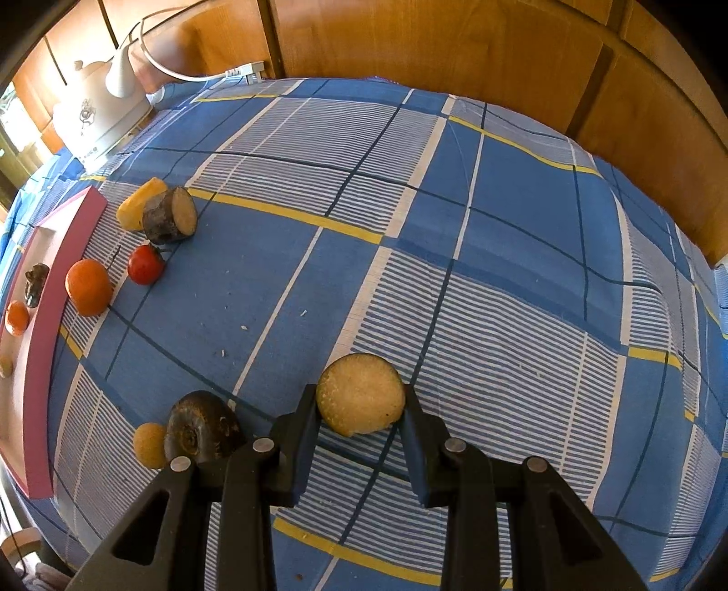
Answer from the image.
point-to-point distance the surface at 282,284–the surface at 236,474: 10.3 cm.
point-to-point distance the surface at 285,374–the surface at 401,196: 12.6 cm.
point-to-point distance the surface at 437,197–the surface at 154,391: 20.8 cm.
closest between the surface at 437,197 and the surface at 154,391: The surface at 154,391.
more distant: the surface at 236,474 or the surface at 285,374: The surface at 285,374.
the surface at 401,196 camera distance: 16.3 cm.
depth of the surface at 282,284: 14.5 cm.
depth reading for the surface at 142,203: 15.1 cm.
